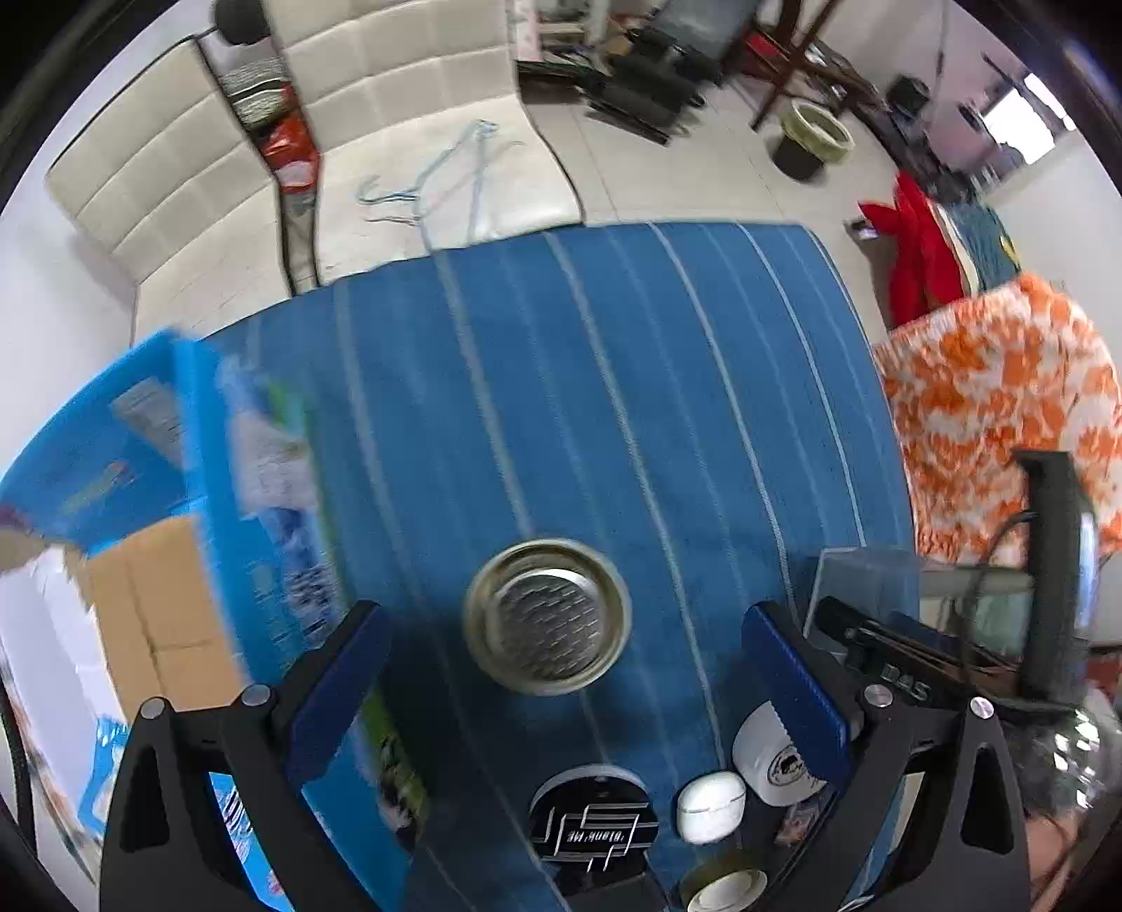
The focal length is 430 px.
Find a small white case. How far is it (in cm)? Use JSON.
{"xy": [709, 814], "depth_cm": 19.5}
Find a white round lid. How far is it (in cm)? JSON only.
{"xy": [779, 760], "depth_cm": 18.2}
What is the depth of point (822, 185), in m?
1.114
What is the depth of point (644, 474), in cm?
22.9
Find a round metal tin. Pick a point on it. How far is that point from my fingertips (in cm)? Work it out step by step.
Where the fingertips would meet: pixel (565, 586), depth ≈ 13.1 cm
Round metal tin: pixel (548, 616), depth ≈ 21.4 cm
Forward = object depth − fingertip depth = 21.4 − 13.1 = 8.3 cm
Right of the fingertips ≈ -0.9 cm
Down from the fingertips ≈ 3.8 cm
Total distance = √(forward² + right² + down²) = √(8.3² + (-0.9)² + 3.8²) = 9.2 cm
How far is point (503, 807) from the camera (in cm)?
20.5
